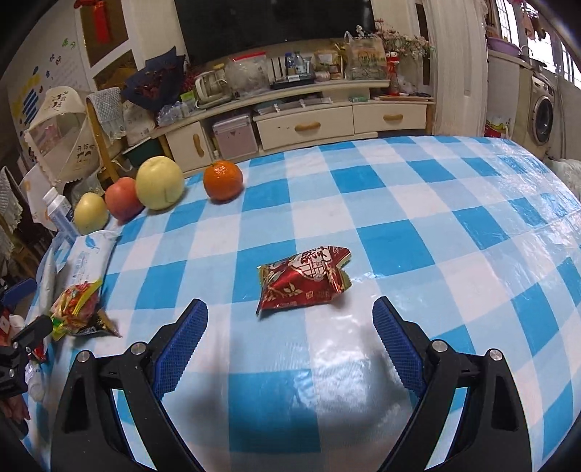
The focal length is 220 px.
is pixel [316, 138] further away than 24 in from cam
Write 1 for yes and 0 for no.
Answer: 1
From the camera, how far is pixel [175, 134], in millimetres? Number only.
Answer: 1081
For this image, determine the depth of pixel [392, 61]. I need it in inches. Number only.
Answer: 35.9
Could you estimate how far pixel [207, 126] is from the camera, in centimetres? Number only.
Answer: 112.1
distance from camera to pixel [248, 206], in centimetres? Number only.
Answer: 25.2
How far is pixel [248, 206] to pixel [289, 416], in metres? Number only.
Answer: 0.213
